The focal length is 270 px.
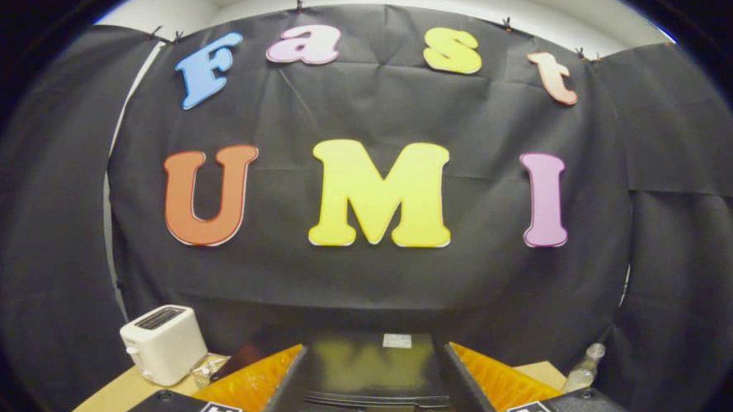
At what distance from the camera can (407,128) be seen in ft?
2.25

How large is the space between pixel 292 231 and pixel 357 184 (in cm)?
21.4

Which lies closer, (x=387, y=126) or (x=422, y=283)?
(x=422, y=283)

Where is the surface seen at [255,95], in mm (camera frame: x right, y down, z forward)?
(-334, -401, 689)

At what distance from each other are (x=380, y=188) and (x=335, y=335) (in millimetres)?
412

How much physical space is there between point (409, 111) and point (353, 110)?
0.15m

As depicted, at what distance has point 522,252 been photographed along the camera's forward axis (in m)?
0.62

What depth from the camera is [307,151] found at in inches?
26.87

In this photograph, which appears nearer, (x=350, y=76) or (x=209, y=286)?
(x=209, y=286)

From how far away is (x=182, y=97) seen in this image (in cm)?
68.0

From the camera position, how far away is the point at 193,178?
660 millimetres

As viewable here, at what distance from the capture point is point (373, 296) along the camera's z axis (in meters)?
0.62

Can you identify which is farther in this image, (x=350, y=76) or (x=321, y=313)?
(x=350, y=76)

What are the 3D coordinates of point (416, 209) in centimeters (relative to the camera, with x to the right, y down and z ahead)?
(12.5, 0.9, 65.9)

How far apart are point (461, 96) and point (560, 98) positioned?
15.14 inches

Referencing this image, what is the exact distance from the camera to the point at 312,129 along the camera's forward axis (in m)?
0.69

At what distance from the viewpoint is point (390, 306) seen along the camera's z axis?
0.61 metres

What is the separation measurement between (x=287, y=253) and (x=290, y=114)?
436 millimetres

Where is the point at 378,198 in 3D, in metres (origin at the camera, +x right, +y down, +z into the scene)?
(0.031, -0.021, 0.666)

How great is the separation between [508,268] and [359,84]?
2.340 feet

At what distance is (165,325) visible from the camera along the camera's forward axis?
1.332ft
